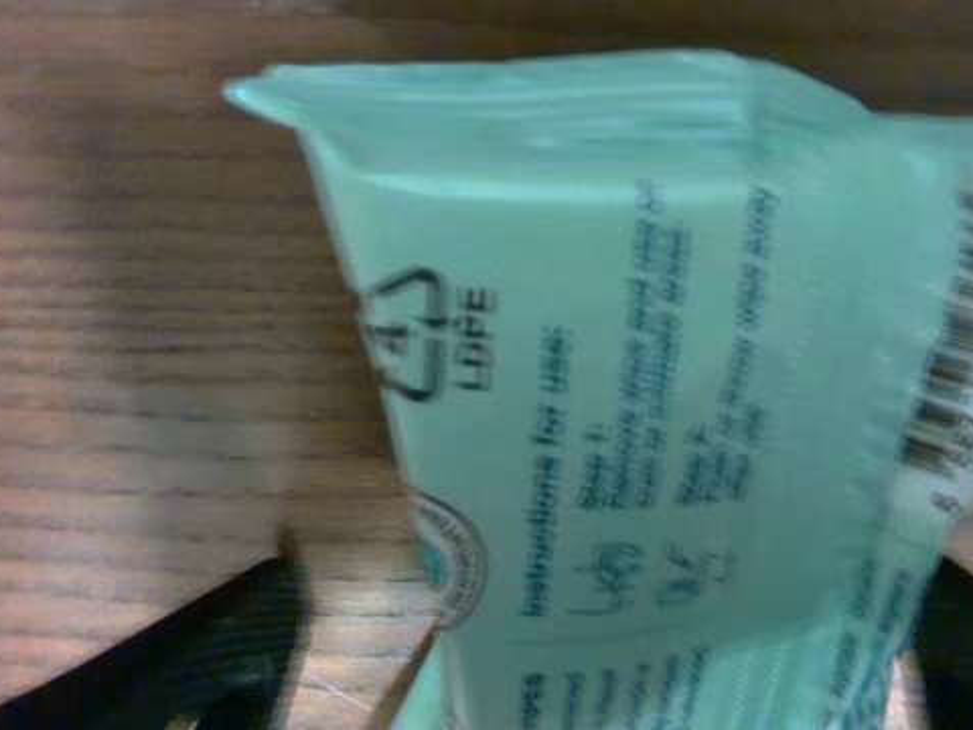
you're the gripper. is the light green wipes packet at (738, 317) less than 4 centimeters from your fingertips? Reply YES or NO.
NO
